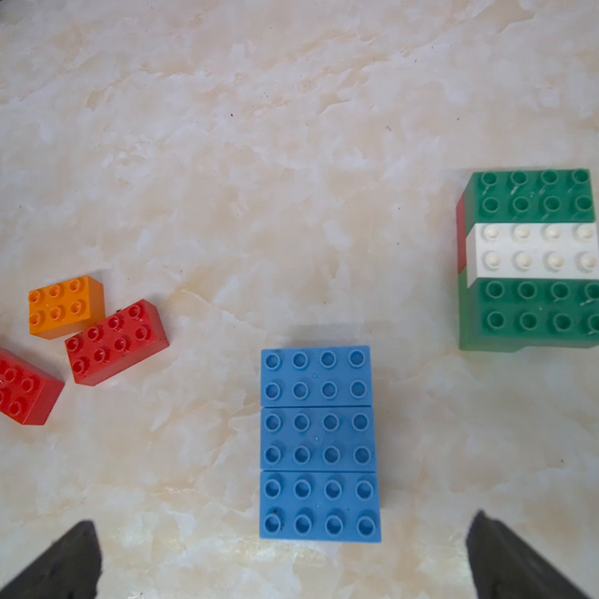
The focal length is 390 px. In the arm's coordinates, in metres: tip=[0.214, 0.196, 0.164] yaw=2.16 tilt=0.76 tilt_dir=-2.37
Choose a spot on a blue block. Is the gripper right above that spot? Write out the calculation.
Blue block: at (321, 439)
Going straight down, the gripper lands at: (327, 498)
Offset right in the picture ~ -0.003 m
Offset up in the picture ~ 0.028 m
Picture right, in the arm's axes = (cos(yaw), sin(yaw)) = (cos(2.16), sin(2.16)) = (-0.556, 0.831)
Picture up, in the arm's axes = (-sin(yaw), cos(yaw)) = (-0.831, -0.556)
Move = offset right * picture right + offset up * picture up = -0.003 * (-0.556, 0.831) + 0.028 * (-0.831, -0.556) = (-0.022, -0.018) m
Goal = tip + move = (0.214, 0.196) + (-0.022, -0.018) = (0.192, 0.178) m
Length of the move = sqrt((-0.022)**2 + (-0.018)**2) = 0.028 m
Lined up (within 0.02 m)? 0.028 >= 0.02, so no
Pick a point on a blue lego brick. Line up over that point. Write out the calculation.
Blue lego brick: at (310, 377)
Going straight down, the gripper lands at: (327, 498)
Offset right in the picture ~ -0.009 m
Offset up in the picture ~ 0.060 m
Picture right, in the arm's axes = (cos(yaw), sin(yaw)) = (cos(2.16), sin(2.16)) = (-0.556, 0.831)
Picture up, in the arm's axes = (-sin(yaw), cos(yaw)) = (-0.831, -0.556)
Move = offset right * picture right + offset up * picture up = -0.009 * (-0.556, 0.831) + 0.060 * (-0.831, -0.556) = (-0.045, -0.041) m
Goal = tip + move = (0.214, 0.196) + (-0.045, -0.041) = (0.169, 0.155) m
Length of the move = sqrt((-0.045)**2 + (-0.041)**2) = 0.061 m
Lined up before moving (within 0.02 m)? 0.061 >= 0.02, so no
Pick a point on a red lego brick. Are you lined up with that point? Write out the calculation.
Red lego brick: at (123, 339)
Going straight down, the gripper lands at: (327, 498)
Offset right in the picture ~ -0.141 m
Offset up in the picture ~ 0.090 m
Picture right, in the arm's axes = (cos(yaw), sin(yaw)) = (cos(2.16), sin(2.16)) = (-0.556, 0.831)
Picture up, in the arm's axes = (-sin(yaw), cos(yaw)) = (-0.831, -0.556)
Move = offset right * picture right + offset up * picture up = -0.141 * (-0.556, 0.831) + 0.090 * (-0.831, -0.556) = (0.004, -0.167) m
Goal = tip + move = (0.214, 0.196) + (0.004, -0.167) = (0.218, 0.029) m
Length of the move = sqrt(0.004**2 + (-0.167)**2) = 0.167 m
Lined up (within 0.02 m)? 0.167 >= 0.02, so no
